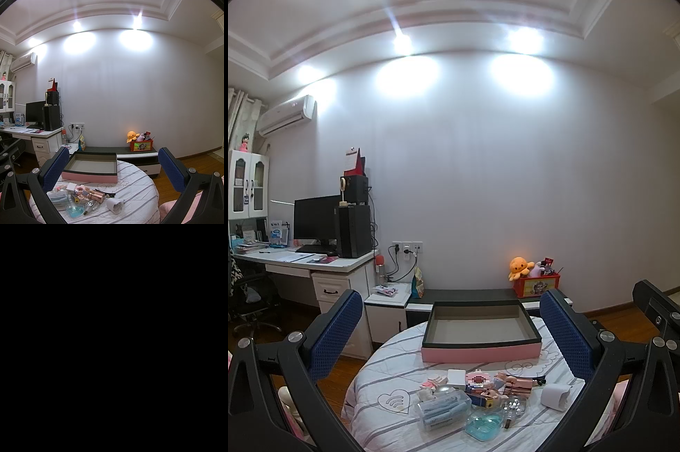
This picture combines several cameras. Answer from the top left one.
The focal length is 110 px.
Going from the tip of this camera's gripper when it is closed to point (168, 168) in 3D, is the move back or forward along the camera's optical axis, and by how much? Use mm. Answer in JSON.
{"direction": "back", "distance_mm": 46}

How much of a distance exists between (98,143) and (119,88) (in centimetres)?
91.9

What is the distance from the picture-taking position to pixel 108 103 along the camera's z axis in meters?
1.605

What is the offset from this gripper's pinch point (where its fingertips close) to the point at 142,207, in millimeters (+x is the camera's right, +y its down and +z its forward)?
(104, 281, 116)

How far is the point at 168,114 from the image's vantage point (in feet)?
5.200

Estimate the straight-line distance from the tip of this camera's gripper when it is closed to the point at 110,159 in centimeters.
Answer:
55.2

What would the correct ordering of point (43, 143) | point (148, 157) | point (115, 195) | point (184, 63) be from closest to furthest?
point (115, 195), point (43, 143), point (148, 157), point (184, 63)

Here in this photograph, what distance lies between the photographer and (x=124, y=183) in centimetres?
39.5

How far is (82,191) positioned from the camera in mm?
291

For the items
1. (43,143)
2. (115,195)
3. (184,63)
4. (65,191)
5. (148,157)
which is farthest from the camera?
(184,63)

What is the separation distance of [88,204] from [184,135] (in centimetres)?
194.9

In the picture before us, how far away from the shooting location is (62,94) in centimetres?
162.2

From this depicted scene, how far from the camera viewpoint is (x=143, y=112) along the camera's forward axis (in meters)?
1.597

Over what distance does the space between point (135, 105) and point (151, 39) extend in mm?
1318

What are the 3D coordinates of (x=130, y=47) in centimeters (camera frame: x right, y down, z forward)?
(31.7, -112.9, 157.1)

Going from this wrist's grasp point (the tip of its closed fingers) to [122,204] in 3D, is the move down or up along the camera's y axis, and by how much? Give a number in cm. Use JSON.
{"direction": "down", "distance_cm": 27.1}

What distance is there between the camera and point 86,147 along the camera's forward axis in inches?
63.06

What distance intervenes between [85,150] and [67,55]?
1664mm

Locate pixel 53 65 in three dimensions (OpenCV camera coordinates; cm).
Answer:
(-107.6, -86.7, 161.9)

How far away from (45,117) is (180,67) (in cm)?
240.0

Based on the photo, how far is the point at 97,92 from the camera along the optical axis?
1.605m

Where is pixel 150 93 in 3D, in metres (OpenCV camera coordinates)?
(0.604, -0.291, 1.585)

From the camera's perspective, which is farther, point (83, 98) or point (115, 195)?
point (83, 98)

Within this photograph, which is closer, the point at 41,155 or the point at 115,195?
the point at 115,195

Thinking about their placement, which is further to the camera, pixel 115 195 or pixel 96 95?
pixel 96 95

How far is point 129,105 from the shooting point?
1.599 metres

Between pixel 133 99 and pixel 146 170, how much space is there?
1.060 meters
